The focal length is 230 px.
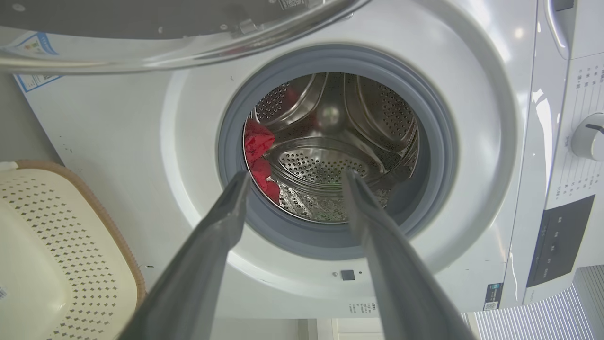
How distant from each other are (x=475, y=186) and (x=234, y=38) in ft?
1.262

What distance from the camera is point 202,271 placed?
0.069 metres

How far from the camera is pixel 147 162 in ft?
1.207

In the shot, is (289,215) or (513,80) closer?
(513,80)

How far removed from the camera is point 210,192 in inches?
15.78

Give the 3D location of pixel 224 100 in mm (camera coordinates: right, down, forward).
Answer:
(-111, -100, 330)

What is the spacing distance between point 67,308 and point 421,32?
0.677m

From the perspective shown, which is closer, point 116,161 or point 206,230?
point 206,230

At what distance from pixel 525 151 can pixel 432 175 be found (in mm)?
113

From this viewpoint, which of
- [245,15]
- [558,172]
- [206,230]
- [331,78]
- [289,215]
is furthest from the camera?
[331,78]

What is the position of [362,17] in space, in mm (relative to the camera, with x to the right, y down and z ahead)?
(71, -179, 267)

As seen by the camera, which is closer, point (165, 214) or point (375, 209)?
point (375, 209)

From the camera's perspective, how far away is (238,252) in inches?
17.53

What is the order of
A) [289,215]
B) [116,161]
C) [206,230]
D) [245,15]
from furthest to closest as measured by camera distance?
[289,215], [116,161], [245,15], [206,230]

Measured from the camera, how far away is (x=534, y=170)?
297mm

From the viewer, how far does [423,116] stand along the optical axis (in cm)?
30.1

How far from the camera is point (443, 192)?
0.339m

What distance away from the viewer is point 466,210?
0.346m

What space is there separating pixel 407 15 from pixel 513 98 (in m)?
0.158

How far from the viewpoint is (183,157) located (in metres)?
0.376

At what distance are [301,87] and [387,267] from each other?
0.674 m

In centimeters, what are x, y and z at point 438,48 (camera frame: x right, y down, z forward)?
(16.0, -14.3, 26.8)

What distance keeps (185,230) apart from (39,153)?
288 mm
